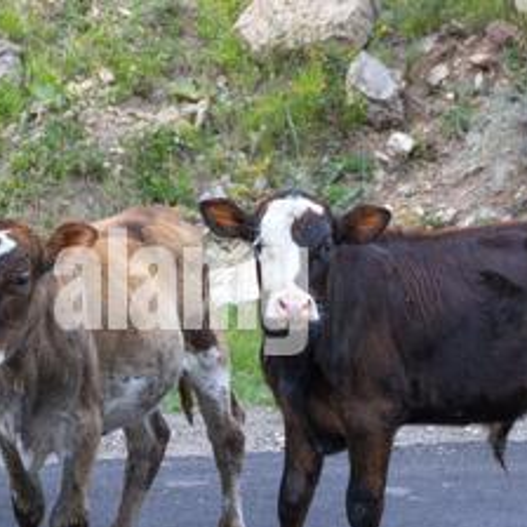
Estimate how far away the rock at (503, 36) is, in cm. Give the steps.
Edges: (484, 34), (517, 34)
Physical size ≈ 30.8 cm
Size in pixels = 517 - 484 = 33 px
Focal length ≈ 2100 px
Depth = focal length · physical size / size in pixels = 2100 · 30.8 / 33 = 1960.0 cm
